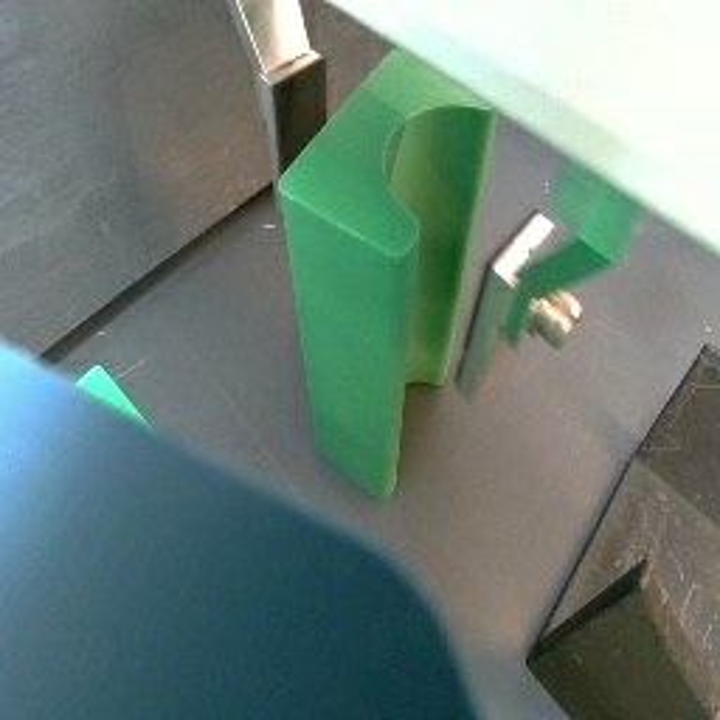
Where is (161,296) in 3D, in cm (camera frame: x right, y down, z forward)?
(-9.8, -2.6, 22.6)

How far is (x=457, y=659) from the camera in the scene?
5.88 inches

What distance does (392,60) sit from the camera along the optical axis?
0.13 m

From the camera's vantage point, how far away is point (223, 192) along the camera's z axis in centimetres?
23.8

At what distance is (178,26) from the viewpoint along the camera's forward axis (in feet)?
0.73

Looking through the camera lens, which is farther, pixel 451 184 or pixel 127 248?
pixel 127 248

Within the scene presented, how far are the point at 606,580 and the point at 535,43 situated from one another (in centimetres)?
14.2

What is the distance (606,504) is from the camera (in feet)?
0.56

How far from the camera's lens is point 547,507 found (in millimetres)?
172

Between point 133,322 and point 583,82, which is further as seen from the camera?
point 133,322

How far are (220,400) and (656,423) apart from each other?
18.0 centimetres

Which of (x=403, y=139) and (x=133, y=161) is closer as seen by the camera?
(x=403, y=139)

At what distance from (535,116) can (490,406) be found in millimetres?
135

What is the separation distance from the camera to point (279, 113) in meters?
0.15

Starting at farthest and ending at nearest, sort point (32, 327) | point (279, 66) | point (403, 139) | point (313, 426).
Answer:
point (32, 327) → point (313, 426) → point (279, 66) → point (403, 139)

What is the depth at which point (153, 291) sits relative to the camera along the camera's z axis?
0.23 metres

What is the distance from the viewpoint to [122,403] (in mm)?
138

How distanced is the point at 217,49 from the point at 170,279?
0.314 ft

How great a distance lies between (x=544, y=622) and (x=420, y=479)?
5.8 cm

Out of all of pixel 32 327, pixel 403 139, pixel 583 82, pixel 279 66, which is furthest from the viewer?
pixel 32 327

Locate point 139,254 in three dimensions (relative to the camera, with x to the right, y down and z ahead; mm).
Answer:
(-106, -41, 219)

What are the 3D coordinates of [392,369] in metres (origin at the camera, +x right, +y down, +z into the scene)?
(0.011, 0.001, 0.121)

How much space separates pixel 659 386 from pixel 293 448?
0.536ft
